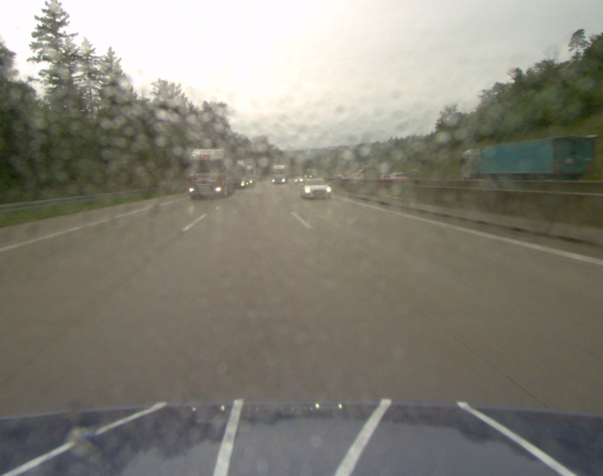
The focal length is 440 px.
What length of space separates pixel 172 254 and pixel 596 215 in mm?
8790

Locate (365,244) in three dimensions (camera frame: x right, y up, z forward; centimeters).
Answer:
(139, -10, 1079)

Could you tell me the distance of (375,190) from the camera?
25861 mm

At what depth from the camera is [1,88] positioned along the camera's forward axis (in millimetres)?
20559

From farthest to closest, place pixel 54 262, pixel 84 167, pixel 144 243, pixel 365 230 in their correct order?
1. pixel 84 167
2. pixel 365 230
3. pixel 144 243
4. pixel 54 262

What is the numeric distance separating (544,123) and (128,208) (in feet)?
199

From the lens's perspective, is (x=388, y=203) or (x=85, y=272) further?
(x=388, y=203)

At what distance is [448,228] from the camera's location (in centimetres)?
1373

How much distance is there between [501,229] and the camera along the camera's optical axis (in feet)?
41.9

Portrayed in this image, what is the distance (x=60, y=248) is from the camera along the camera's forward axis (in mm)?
10347

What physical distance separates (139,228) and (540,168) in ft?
92.3

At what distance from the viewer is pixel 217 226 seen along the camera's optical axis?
14802mm

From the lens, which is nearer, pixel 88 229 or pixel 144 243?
pixel 144 243

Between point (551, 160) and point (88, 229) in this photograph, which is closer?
point (88, 229)

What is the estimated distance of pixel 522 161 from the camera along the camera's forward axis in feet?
112

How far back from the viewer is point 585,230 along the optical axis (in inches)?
394

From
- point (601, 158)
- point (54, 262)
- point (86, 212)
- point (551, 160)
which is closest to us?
point (54, 262)

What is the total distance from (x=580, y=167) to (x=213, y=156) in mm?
23118

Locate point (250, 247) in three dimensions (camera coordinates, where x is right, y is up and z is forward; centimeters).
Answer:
(-131, -19, 1037)

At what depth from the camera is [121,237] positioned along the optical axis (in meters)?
12.3

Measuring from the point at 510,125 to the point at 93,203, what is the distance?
69.1m

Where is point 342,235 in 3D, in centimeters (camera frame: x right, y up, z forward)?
(99, 13, 1234)

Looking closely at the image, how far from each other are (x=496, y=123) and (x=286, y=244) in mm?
79551
